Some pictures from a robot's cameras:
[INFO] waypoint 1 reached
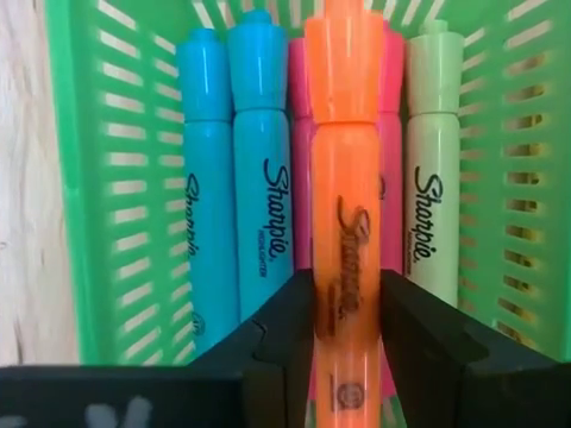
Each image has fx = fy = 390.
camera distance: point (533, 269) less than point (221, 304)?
yes

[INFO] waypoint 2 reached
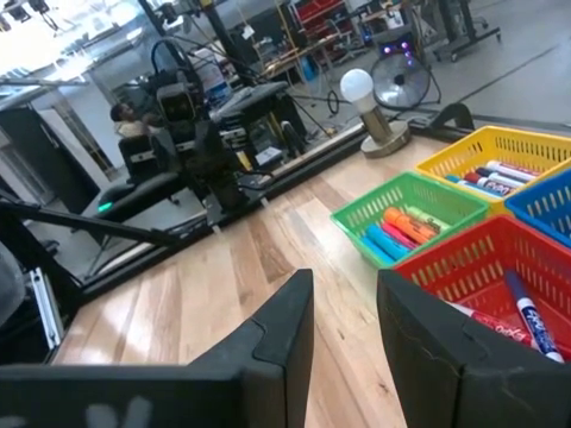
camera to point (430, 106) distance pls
It's 132.6 inches away.

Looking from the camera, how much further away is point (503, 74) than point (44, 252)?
Close to 99.7 inches.

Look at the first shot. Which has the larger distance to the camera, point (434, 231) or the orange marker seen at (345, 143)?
Point (434, 231), by depth.

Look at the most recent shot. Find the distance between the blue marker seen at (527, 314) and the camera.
Around 10.4 inches.

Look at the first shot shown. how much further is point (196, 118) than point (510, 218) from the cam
Roughly 0.8 inches.

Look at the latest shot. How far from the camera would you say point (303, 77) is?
197.0 inches.

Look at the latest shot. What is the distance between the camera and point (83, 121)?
174.5 inches, roughly.

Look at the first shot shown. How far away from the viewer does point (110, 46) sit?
Approximately 3.8 inches.

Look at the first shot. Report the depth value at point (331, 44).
I'd say 3.1 inches.

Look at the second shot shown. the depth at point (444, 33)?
The depth is 171.5 inches.

